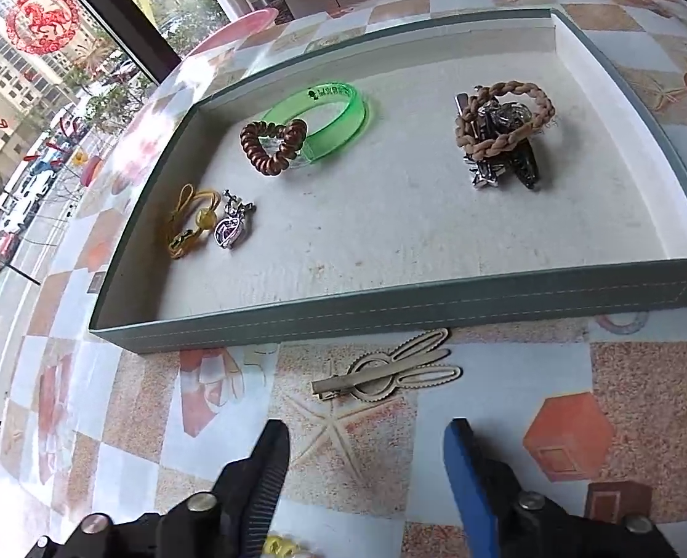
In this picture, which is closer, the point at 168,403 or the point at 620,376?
the point at 620,376

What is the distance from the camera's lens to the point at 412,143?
0.20 meters

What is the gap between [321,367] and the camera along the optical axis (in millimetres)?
153

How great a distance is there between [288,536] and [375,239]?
0.13m

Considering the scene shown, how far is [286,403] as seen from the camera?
151 mm

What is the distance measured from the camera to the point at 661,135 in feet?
0.35

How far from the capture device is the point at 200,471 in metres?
0.15

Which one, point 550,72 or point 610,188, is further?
point 550,72

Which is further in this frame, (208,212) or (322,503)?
(208,212)

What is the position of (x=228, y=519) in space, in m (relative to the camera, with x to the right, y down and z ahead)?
(-0.027, 0.053, 0.070)

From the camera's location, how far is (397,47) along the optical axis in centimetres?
23.3

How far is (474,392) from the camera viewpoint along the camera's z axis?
0.12m

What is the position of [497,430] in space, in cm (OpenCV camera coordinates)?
(5.3, 5.1, 11.4)

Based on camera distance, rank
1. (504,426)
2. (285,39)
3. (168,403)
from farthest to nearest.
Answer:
(285,39) → (168,403) → (504,426)

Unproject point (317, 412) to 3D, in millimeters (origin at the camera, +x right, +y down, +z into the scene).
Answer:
(-11, 53, 143)

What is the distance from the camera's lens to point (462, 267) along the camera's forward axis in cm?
14.7

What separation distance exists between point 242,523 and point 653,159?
0.637 feet

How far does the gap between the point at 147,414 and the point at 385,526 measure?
0.470 ft

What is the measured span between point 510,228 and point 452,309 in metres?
0.05

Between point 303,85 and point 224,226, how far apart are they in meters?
0.14

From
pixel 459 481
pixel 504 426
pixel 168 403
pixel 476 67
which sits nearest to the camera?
pixel 459 481

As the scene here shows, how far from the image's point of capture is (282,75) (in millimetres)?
263

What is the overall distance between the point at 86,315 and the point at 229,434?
189 millimetres
